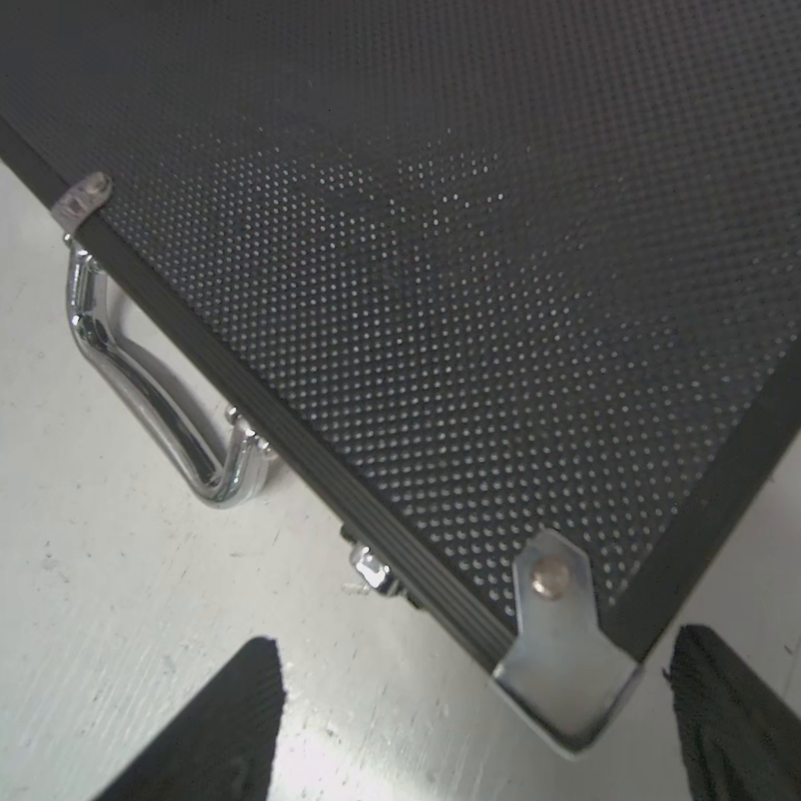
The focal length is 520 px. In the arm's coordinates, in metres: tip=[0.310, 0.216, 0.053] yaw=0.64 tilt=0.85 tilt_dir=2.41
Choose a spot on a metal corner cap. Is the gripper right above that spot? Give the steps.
Metal corner cap: at (565, 651)
Spot straight below the gripper: (447, 656)
Error right in the picture ≈ 0.020 m
Error up in the picture ≈ 0.004 m
Picture right, in the arm's axes = (cos(yaw), sin(yaw)) = (cos(0.64), sin(0.64)) = (0.802, 0.597)
Picture up, in the arm's axes = (-sin(yaw), cos(yaw)) = (-0.597, 0.802)
Move = error right × picture right + error up × picture up = 0.020 × (0.802, 0.597) + 0.004 × (-0.597, 0.802) = (0.014, 0.015) m
New position = tip + move = (0.310, 0.216) + (0.014, 0.015) = (0.324, 0.231) m
Distance to move = √(0.014² + 0.015²) = 0.021 m
Lined up (within 0.02 m)? 0.021 ≥ 0.02, so no
